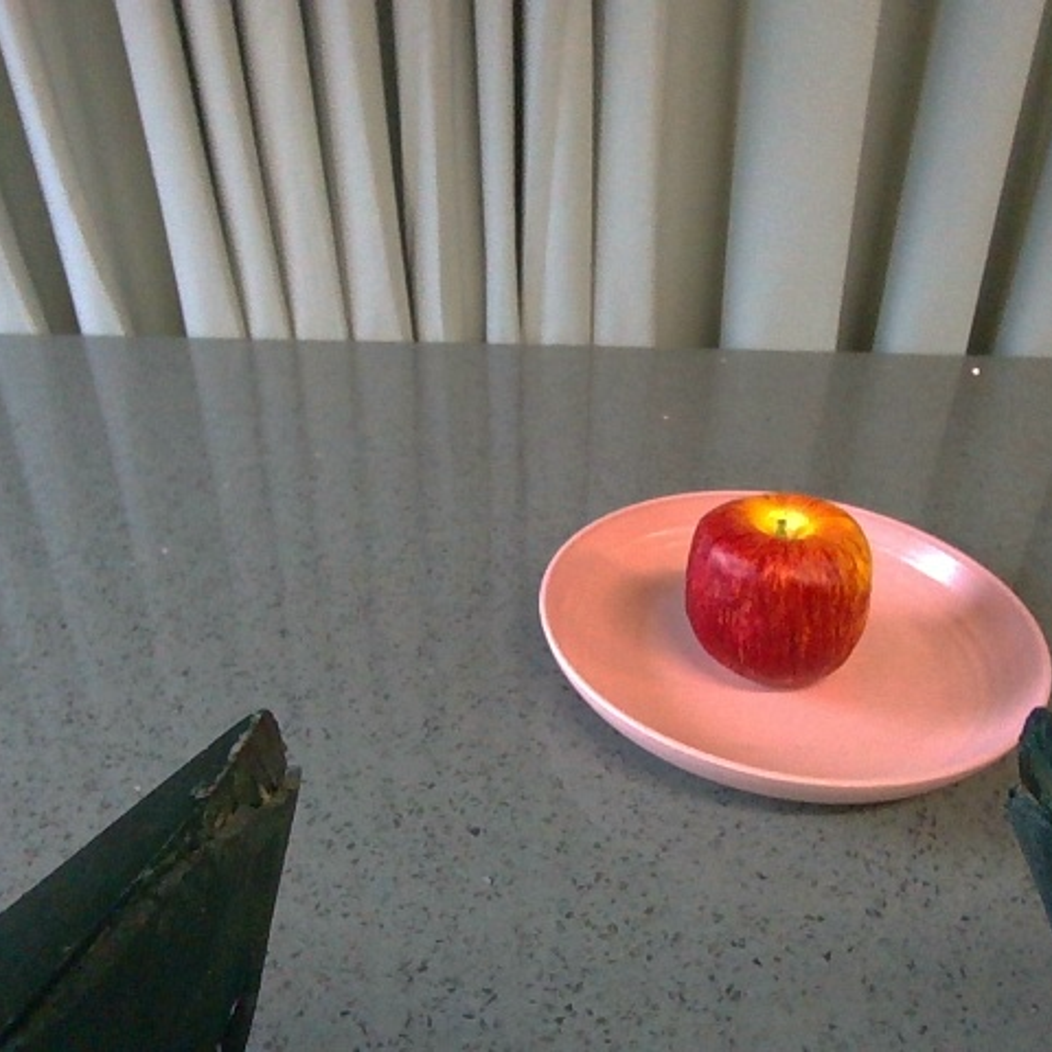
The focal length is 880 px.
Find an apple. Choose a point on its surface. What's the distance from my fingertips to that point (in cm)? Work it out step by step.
Where the fingertips would meet: at (635, 722), depth ≈ 10.2 cm
Apple: at (781, 559), depth ≈ 30.4 cm
Ahead = object depth - fingertip depth = 30.4 - 10.2 = 20.2 cm
Right of the fingertips ≈ 6.9 cm
Down from the fingertips ≈ -1.4 cm
Straight-line distance = √(ahead² + right² + down²) = √(20.2² + 6.9² + (-1.4)²) = 21.4 cm
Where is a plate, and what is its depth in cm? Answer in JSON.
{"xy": [945, 673], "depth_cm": 34.4}
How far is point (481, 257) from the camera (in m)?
0.703
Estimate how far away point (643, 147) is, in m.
0.642
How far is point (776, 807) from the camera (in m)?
0.290
